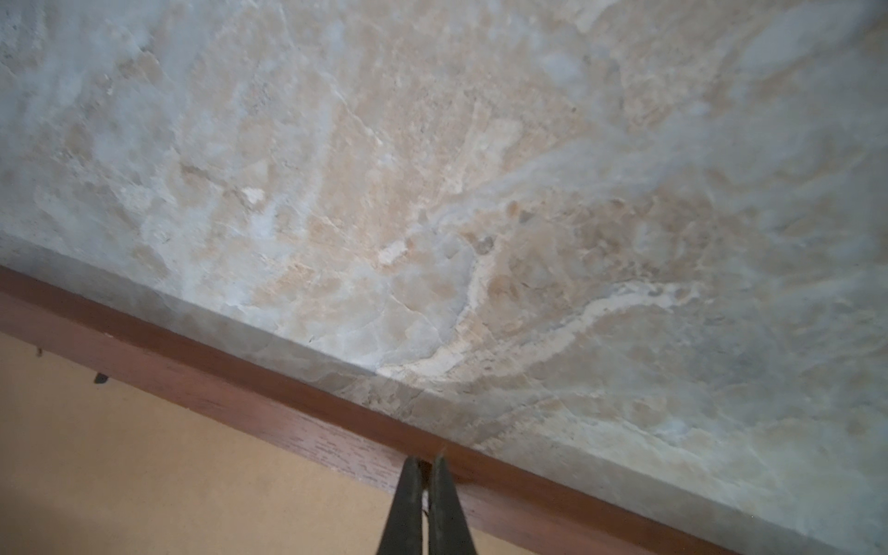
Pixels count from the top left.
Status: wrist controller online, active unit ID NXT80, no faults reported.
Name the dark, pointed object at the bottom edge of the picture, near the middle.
Gripper fingertips
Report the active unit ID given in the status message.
NXT80
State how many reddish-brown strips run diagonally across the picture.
There is one reddish-brown strip.
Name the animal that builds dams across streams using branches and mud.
Beavers build dams across streams using branches and mud.
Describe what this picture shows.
A gripper's dark tips point at a reddish-brown wooden strip that runs diagonally between a marbled beige and grey surface and a plain tan area.
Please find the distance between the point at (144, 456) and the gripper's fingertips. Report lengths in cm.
12 centimeters
